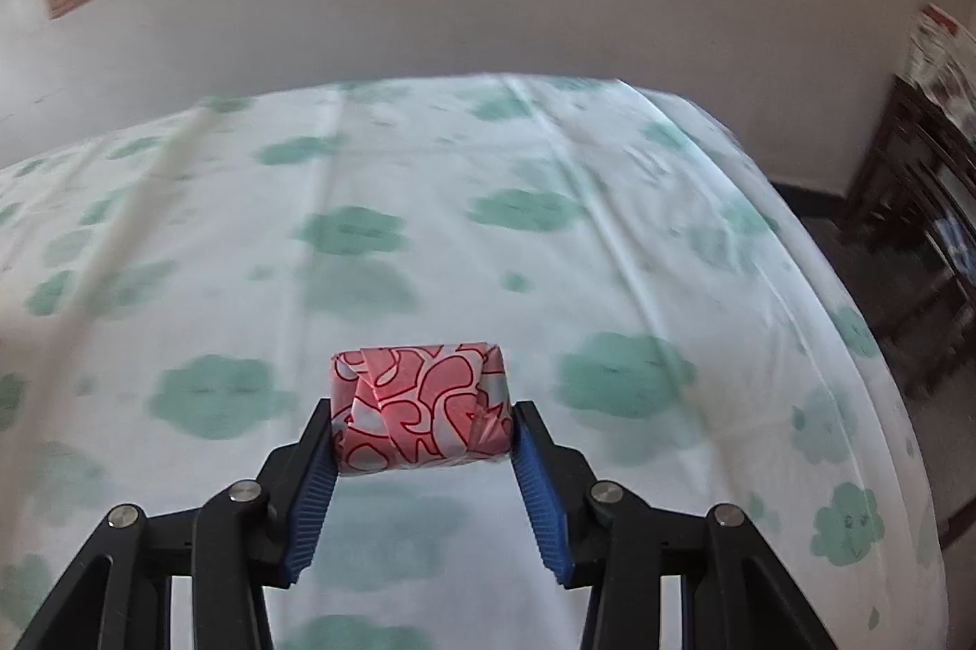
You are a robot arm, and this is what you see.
- Give an estimate of the overall length of the pink patterned roll @ [407, 406]. Reply in plain English.
- 5 cm, roughly.
- What's the pink patterned roll @ [407, 406]'s width? Reply in plain English.
- 3 cm wide.
- What's the distance to the pink patterned roll @ [407, 406] from the camera position? Reply in plain English.
- The camera is 11 cm from the pink patterned roll @ [407, 406].
